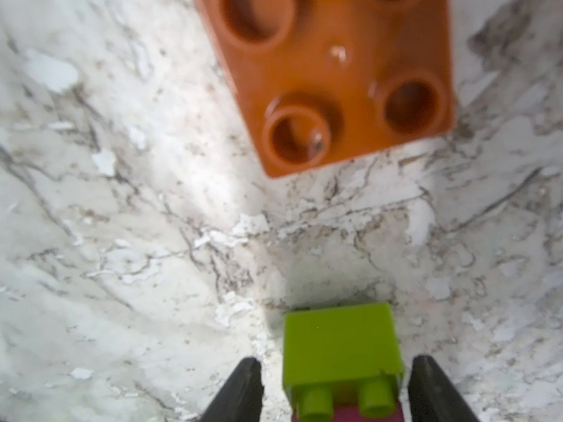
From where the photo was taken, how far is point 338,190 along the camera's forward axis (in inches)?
3.12

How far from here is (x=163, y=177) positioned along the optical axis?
3.17 inches

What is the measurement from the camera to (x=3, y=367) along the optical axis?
128 mm

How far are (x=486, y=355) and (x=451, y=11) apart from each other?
0.115 metres

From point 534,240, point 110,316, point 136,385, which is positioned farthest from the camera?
point 136,385

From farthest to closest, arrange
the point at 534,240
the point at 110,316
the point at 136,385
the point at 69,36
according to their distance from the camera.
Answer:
the point at 136,385 → the point at 110,316 → the point at 534,240 → the point at 69,36

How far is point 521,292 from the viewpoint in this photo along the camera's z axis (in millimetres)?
97

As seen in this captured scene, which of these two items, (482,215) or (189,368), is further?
(189,368)

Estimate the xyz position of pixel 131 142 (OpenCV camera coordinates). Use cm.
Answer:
(-3.2, -1.4, 7.6)

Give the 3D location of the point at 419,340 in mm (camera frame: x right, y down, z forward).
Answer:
(49, 42, 113)

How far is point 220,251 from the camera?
0.093 metres

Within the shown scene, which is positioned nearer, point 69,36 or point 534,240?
point 69,36

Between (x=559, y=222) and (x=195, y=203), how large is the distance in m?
0.097

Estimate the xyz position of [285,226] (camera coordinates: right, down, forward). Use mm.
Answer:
(2, 4, 87)

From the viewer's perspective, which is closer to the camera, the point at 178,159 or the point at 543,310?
the point at 178,159

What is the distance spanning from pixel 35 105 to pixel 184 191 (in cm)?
3.2

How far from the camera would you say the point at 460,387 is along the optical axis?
0.130 metres

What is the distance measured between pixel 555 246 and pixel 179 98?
0.106m

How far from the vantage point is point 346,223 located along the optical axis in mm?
85

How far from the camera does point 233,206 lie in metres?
0.084

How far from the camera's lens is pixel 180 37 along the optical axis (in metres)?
0.063

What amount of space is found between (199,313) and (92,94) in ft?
0.212

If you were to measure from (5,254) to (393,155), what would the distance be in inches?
4.02
